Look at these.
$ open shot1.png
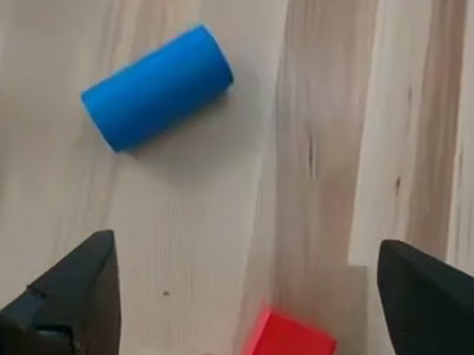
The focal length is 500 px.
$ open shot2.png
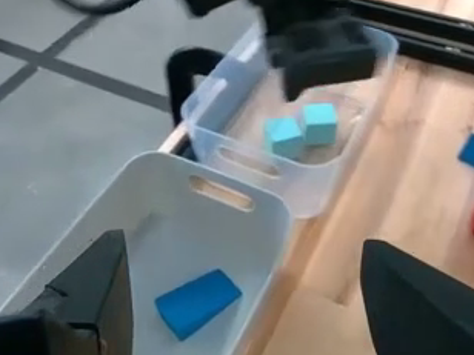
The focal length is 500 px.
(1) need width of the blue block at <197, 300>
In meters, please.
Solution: 0.034 meters.
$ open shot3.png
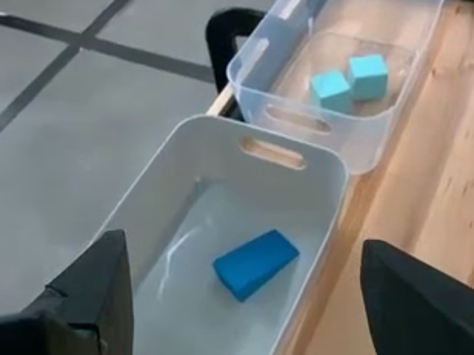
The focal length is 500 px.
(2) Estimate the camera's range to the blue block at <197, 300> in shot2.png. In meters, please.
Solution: 0.375 meters.
